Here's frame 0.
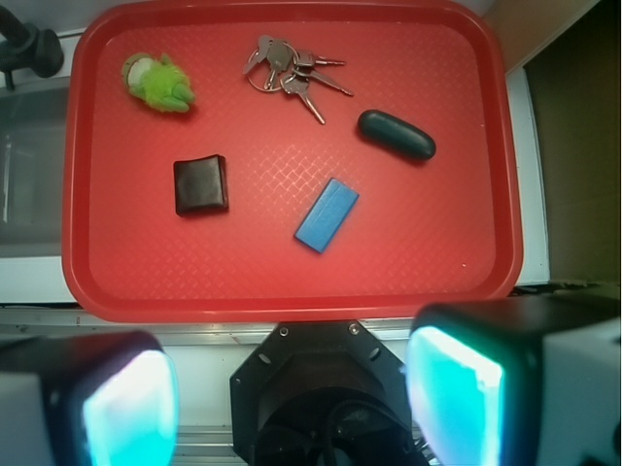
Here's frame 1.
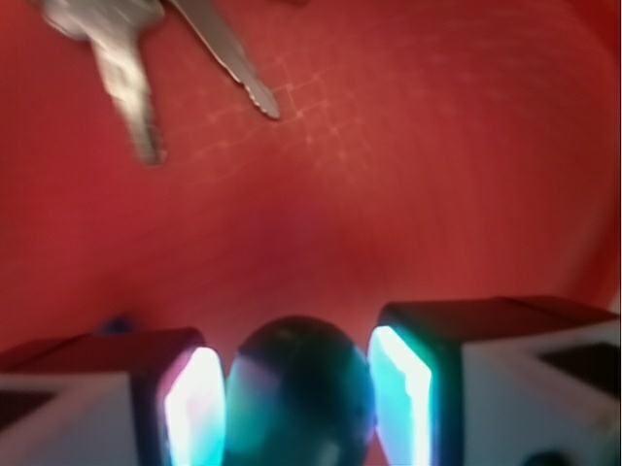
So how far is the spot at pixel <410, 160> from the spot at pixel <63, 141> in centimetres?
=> Around 11.9 cm.
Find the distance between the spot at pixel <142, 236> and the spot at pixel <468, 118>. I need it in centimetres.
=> Estimated: 12.2 cm.
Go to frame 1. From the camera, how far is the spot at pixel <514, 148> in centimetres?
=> The spot at pixel <514, 148> sits about 11.3 cm away.
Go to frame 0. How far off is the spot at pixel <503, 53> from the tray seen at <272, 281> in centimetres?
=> About 32.0 cm apart.
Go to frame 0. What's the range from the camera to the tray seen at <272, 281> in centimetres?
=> Close to 29.0 cm.
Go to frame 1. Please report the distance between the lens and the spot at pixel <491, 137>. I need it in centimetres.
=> Depth: 11.2 cm.
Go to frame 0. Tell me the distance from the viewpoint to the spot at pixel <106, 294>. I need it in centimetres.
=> The camera is 28.4 cm from the spot at pixel <106, 294>.
